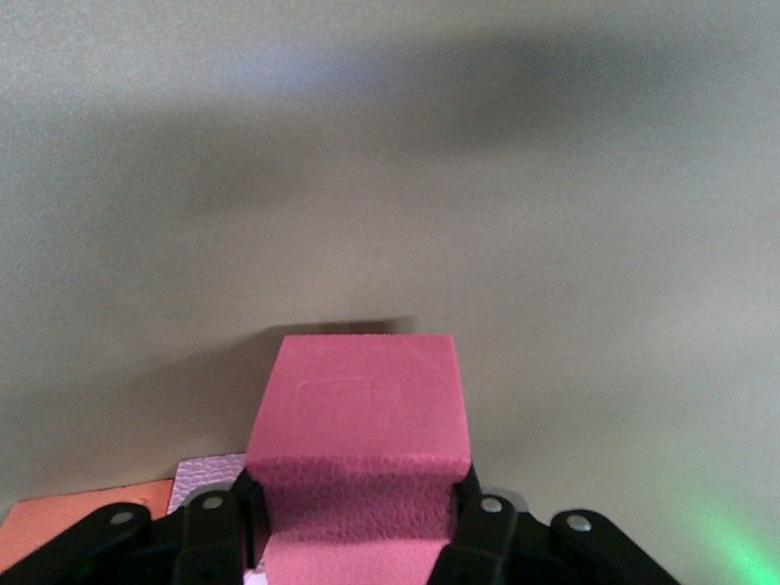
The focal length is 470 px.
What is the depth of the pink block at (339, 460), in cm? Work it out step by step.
Actual size ≈ 5.8 cm
Endpoints: (246, 460), (469, 460)
Size in pixels = 469 − 246 = 223 px
Distance = focal length × actual size ÷ size in pixels = 470 × 5.8 ÷ 223 = 12.2 cm
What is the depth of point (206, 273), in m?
0.168
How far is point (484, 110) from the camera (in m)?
0.164
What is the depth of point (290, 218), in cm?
16.6
